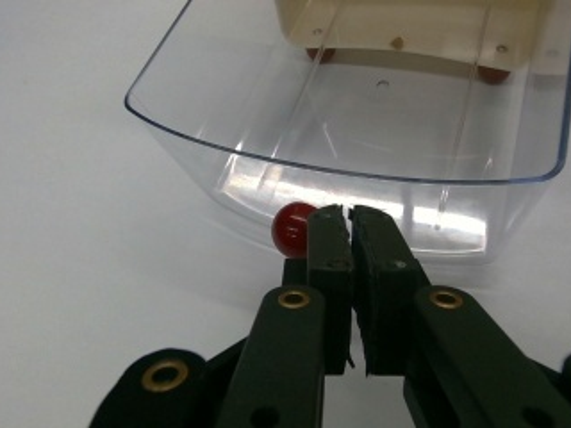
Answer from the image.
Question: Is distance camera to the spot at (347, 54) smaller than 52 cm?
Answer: Yes

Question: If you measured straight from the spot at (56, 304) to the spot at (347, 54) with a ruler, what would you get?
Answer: 19.1 cm

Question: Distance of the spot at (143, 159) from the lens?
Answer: 20.7 cm

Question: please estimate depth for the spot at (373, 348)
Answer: 7.5 cm

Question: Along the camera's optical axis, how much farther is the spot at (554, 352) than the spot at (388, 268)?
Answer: 4.1 cm

